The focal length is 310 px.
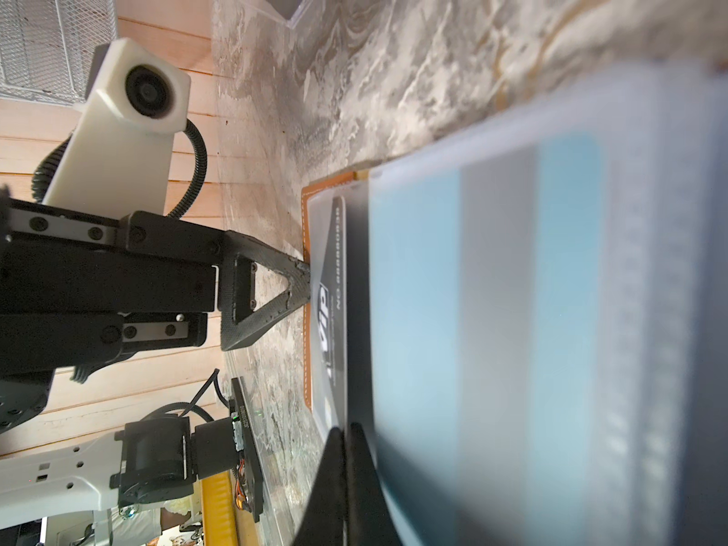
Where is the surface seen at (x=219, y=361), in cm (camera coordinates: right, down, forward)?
(-34.8, 19.7, 70.8)

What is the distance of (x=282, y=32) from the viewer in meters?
0.161

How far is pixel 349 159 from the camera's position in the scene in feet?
0.359

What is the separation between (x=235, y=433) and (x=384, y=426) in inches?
15.35

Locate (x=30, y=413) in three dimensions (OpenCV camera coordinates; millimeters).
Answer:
(-233, 92, 198)

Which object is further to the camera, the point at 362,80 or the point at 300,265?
the point at 300,265

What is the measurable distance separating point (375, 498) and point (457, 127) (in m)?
0.077

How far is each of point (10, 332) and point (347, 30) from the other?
6.24 inches

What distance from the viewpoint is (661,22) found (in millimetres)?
40

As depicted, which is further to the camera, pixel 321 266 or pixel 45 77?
pixel 45 77

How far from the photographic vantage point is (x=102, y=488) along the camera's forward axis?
302mm

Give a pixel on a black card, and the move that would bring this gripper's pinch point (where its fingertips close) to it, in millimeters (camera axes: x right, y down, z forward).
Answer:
[329,307], offset (-6, -36, 22)

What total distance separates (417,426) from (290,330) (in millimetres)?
132

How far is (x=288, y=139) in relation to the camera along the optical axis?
0.551 feet

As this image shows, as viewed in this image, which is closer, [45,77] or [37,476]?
[37,476]

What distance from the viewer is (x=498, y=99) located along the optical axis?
58 millimetres

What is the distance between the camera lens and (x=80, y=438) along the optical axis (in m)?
0.596

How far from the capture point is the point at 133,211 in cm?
14.0
